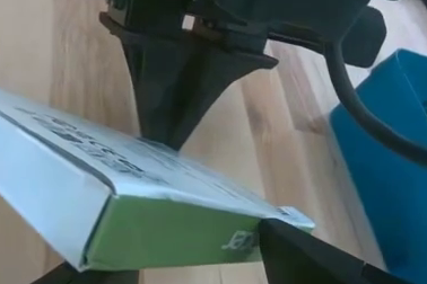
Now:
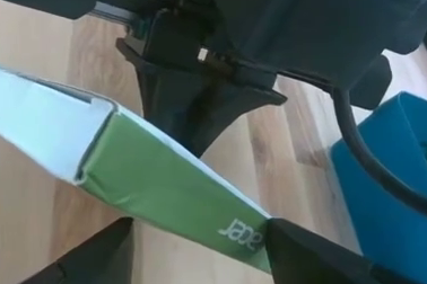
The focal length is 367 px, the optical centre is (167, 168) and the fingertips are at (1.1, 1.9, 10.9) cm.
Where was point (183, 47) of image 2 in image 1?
[166, 15]
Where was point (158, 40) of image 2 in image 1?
[139, 7]
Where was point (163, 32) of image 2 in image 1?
out of view
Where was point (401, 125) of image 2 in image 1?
[401, 85]
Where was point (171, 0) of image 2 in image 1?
out of view
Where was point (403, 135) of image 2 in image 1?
[404, 96]
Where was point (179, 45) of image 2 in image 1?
[161, 12]
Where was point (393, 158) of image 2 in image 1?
[394, 119]
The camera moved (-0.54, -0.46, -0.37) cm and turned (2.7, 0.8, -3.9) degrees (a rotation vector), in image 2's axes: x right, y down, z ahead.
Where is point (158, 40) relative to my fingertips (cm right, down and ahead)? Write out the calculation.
Same point in image 1: (139, 7)
Lens distortion: small
With the camera's turn undone = (139, 7) rotated by (-2.7, -0.8, 3.9) degrees = (145, 25)
Disparity in y = 25 - 40 = -15 px
Pixels from centre = 25 - 168 = -143 px
Depth = (focal length * move down - pixels from centre * move ahead) / disparity = (367 * (-0.46) - (-143) * (-0.37)) / (-15) = (-168.82 - 52.91) / (-15) = -221.73 / (-15) = 14.8 cm
Right of the camera = (x - centre x) * depth / focal length = (158 - 167) * 14.8 / 367 = -0.4 cm
Down from the camera = (y - centre y) * depth / focal length = (40 - 168) * 14.8 / 367 = -5.2 cm
From the fingertips = (right, down, depth) - fingertips = (-0.4, -5.2, 14.8) - (1.1, 1.9, 10.9) = (-1.5, -7.1, 3.9) cm
Between the fingers? no
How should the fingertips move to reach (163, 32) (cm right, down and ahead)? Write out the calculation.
Same point in image 1: out of view, so can't triangulate
Depth ≈ 14.1 cm
Right of the camera = (x - centre x) * depth / focal length = (163 - 167) * 14.1 / 367 = -0.2 cm
Down from the camera = (y - centre y) * depth / focal length = (32 - 168) * 14.1 / 367 = -5.2 cm
From the fingertips = (right, down, depth) - fingertips = (-0.2, -5.2, 14.1) - (1.1, 1.9, 10.9) = (-1.3, -7.1, 3.2) cm
Between the fingers? no
